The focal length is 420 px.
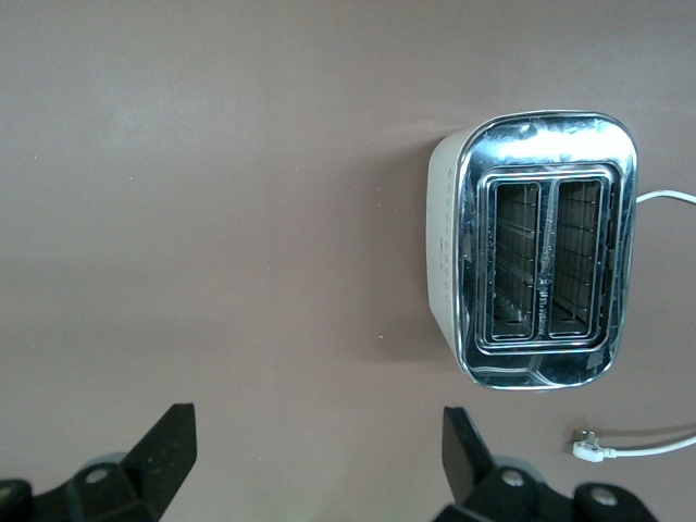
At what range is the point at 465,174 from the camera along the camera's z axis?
1.145ft

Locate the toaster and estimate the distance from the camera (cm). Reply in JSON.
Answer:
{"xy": [539, 250], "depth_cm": 36.5}

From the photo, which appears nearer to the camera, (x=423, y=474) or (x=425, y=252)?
(x=425, y=252)

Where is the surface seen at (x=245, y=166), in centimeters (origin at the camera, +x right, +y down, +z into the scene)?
(-13.2, -11.9, 52.4)

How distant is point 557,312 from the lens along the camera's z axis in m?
0.410

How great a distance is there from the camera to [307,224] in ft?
1.765

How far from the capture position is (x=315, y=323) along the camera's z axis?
56.5cm

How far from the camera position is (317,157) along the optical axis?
1.710 ft

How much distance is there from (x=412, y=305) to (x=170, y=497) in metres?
0.452

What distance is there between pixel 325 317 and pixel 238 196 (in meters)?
0.193

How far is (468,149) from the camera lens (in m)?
0.346

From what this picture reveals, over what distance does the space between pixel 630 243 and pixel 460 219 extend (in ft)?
0.478

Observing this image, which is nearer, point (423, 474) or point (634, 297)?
point (634, 297)

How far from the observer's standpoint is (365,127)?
51.4 centimetres

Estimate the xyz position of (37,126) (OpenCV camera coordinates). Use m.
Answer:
(-0.388, -0.169, 0.516)

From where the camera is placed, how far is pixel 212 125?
51.4 centimetres

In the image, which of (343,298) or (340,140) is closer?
(340,140)

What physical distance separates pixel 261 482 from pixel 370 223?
411 millimetres
